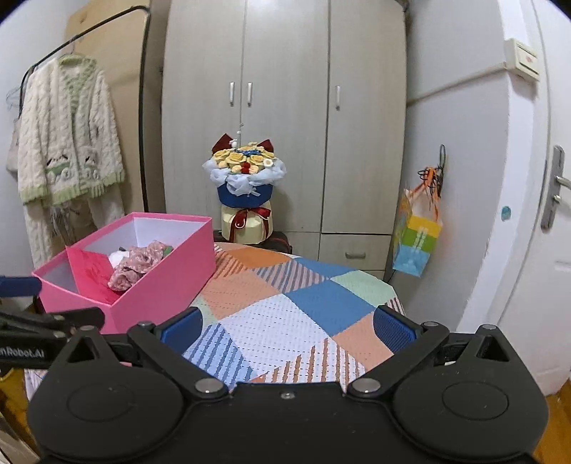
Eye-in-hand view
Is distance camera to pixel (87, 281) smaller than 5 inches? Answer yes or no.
no
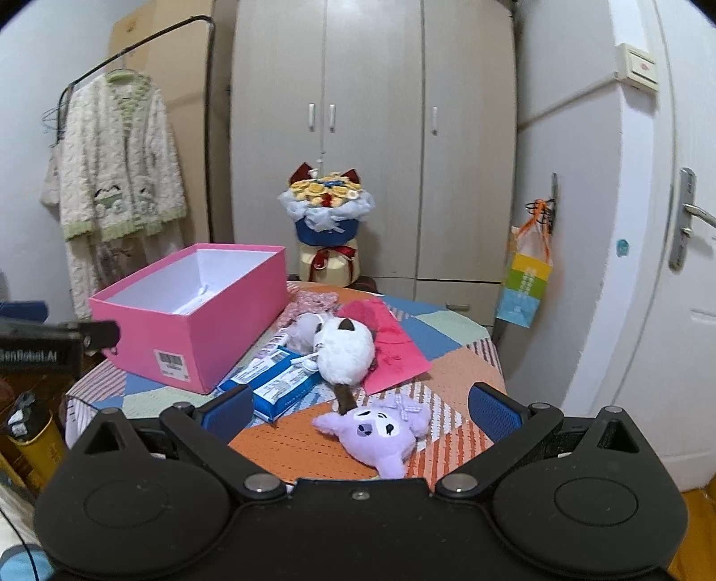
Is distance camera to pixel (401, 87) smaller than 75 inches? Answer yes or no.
yes
